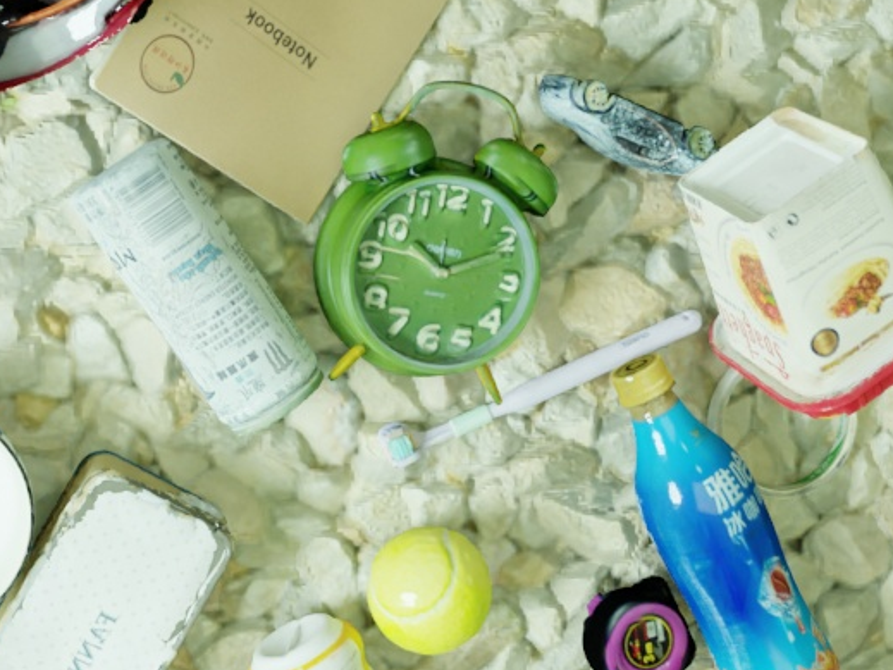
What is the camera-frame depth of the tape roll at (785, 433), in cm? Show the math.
Edge pixels: (707, 407), (847, 457)
Physical size across the view ≈ 8.3 cm
Size in pixels = √((847 − 707)² + (457 − 407)²) = 149 px
Focal length ≈ 1580 px
Depth = focal length × physical size / size in pixels = 1580 × 8.3 / 149 = 88.0 cm
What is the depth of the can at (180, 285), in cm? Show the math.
Edge pixels: (114, 164), (288, 414)
Physical size across the view ≈ 15.1 cm
Size in pixels = √((288 − 114)² + (414 − 164)²) = 305 px
Depth = focal length × physical size / size in pixels = 1580 × 15.1 / 305 = 78.2 cm
